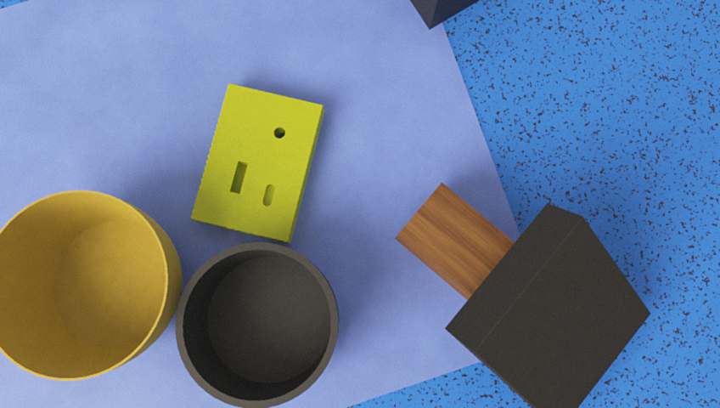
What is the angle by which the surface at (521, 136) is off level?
0 deg
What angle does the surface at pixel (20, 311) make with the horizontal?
80 deg
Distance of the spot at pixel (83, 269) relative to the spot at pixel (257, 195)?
14 cm
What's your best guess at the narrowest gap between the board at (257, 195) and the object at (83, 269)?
2 cm
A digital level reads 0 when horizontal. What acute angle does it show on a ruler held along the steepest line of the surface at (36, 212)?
87 deg
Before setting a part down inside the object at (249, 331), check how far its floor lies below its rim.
5 cm
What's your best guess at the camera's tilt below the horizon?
82 deg
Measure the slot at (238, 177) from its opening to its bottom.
1 cm
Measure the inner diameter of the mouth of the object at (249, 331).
9 cm
